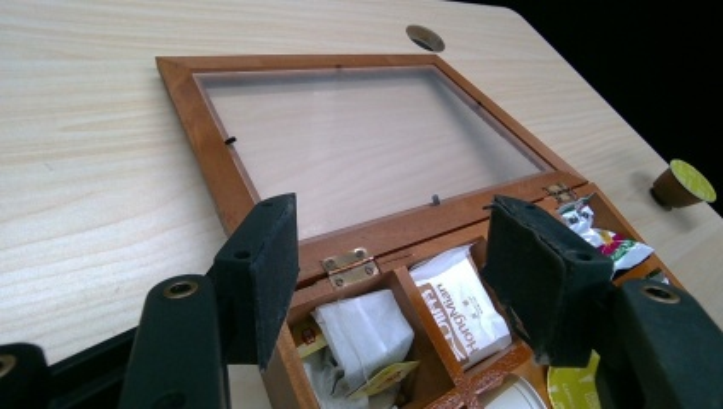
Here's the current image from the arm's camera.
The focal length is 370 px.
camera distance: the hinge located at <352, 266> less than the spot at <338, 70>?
Yes.
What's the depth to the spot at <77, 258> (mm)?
177 mm.
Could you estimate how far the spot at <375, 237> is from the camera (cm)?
18.6 cm.
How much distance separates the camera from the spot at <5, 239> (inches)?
6.7 in.
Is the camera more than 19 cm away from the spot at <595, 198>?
Yes.
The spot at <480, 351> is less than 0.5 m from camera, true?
Yes.
